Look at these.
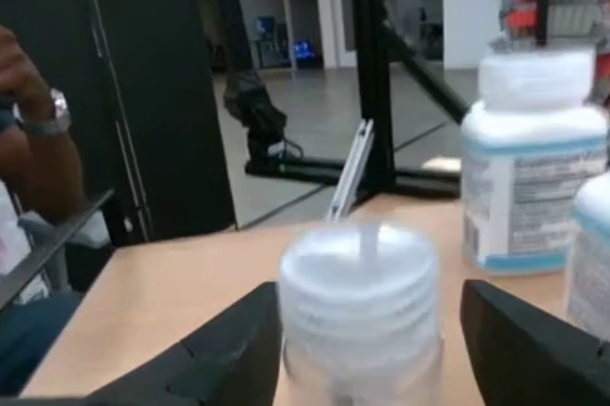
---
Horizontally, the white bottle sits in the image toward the right.
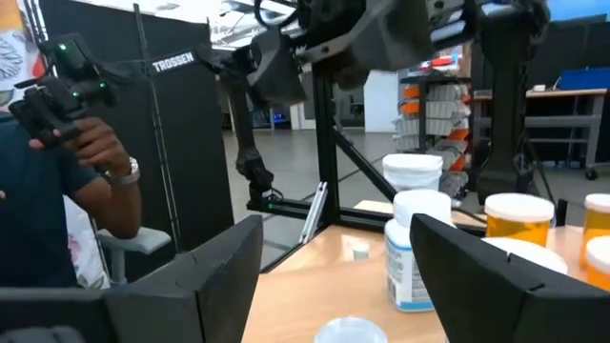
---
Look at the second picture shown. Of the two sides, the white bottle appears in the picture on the right.
